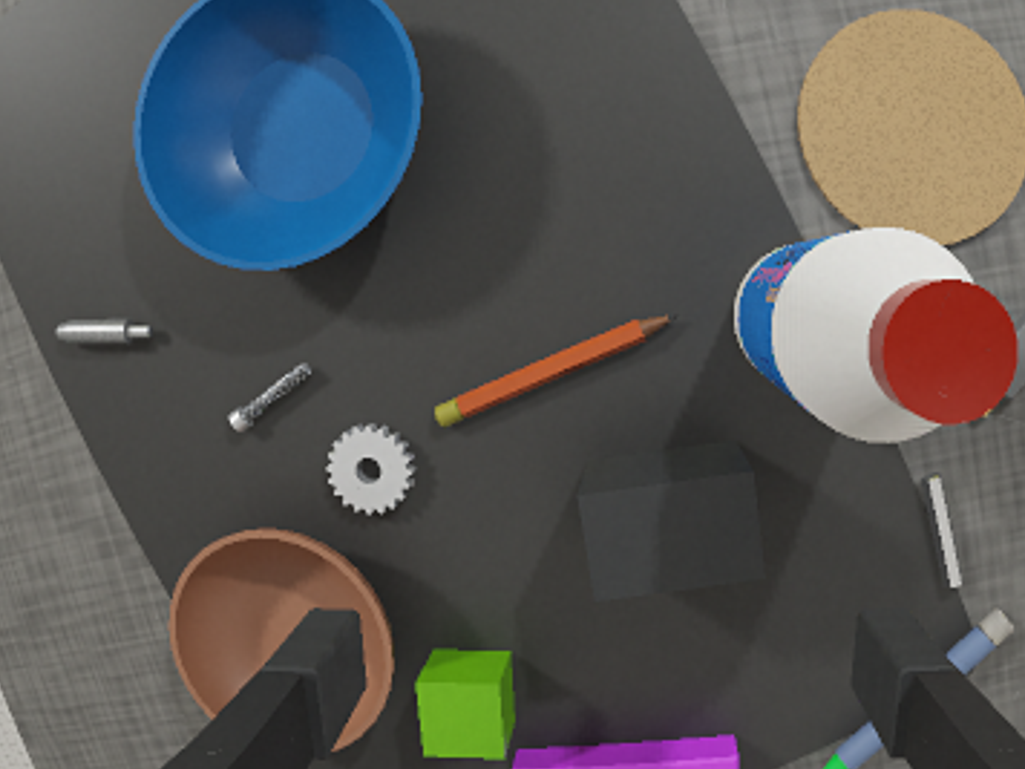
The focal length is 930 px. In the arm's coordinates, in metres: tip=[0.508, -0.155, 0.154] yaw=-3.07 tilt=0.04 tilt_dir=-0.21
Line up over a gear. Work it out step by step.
Gear: pixel (384, 456)
Going straight down, the gripper lands at: (627, 439)
Offset right in the image ~ -0.096 m
Offset up in the image ~ -0.005 m
Image right, in the arm's axes = (cos(yaw), sin(yaw)) = (cos(-3.07), sin(-3.07)) = (-0.997, -0.072)
Image up, in the arm's axes = (-sin(yaw), cos(yaw)) = (0.072, -0.997)
Move = offset right * image right + offset up * image up = -0.096 * (-0.997, -0.072) + (-0.005) * (0.072, -0.997) = (0.095, 0.012) m
Target = tip + move = (0.508, -0.155) + (0.095, 0.012) = (0.603, -0.143) m
Distance to move = sqrt(0.095**2 + 0.012**2) = 0.096 m
Already lined up (within 0.02 m)? 0.096 >= 0.02, so no
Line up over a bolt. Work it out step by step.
Bolt: pixel (269, 398)
Going straight down, the gripper lands at: (627, 439)
Offset right in the image ~ -0.143 m
Offset up in the image ~ 0.018 m
Image right, in the arm's axes = (cos(yaw), sin(yaw)) = (cos(-3.07), sin(-3.07)) = (-0.997, -0.072)
Image up, in the arm's axes = (-sin(yaw), cos(yaw)) = (0.072, -0.997)
Move = offset right * image right + offset up * image up = -0.143 * (-0.997, -0.072) + 0.018 * (0.072, -0.997) = (0.144, -0.008) m
Target = tip + move = (0.508, -0.155) + (0.144, -0.008) = (0.652, -0.163) m
Distance to move = sqrt(0.144**2 + (-0.008)**2) = 0.144 m
Already lined up (within 0.02 m)? 0.144 >= 0.02, so no
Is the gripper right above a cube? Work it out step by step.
Cube: pixel (467, 704)
Going straight down, the gripper lands at: (627, 439)
Offset right in the image ~ -0.061 m
Offset up in the image ~ -0.099 m
Image right, in the arm's axes = (cos(yaw), sin(yaw)) = (cos(-3.07), sin(-3.07)) = (-0.997, -0.072)
Image up, in the arm's axes = (-sin(yaw), cos(yaw)) = (0.072, -0.997)
Move = offset right * image right + offset up * image up = -0.061 * (-0.997, -0.072) + (-0.099) * (0.072, -0.997) = (0.054, 0.103) m
Target = tip + move = (0.508, -0.155) + (0.054, 0.103) = (0.562, -0.052) m
Distance to move = sqrt(0.054**2 + 0.103**2) = 0.116 m
Lined up (within 0.02 m)? 0.116 >= 0.02, so no
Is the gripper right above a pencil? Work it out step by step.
Pencil: pixel (548, 370)
Going straight down, the gripper lands at: (627, 439)
Offset right in the image ~ -0.029 m
Offset up in the image ~ 0.028 m
Image right, in the arm's axes = (cos(yaw), sin(yaw)) = (cos(-3.07), sin(-3.07)) = (-0.997, -0.072)
Image up, in the arm's axes = (-sin(yaw), cos(yaw)) = (0.072, -0.997)
Move = offset right * image right + offset up * image up = -0.029 * (-0.997, -0.072) + 0.028 * (0.072, -0.997) = (0.031, -0.026) m
Target = tip + move = (0.508, -0.155) + (0.031, -0.026) = (0.539, -0.181) m
Distance to move = sqrt(0.031**2 + (-0.026)**2) = 0.040 m
Lined up (within 0.02 m)? 0.040 >= 0.02, so no
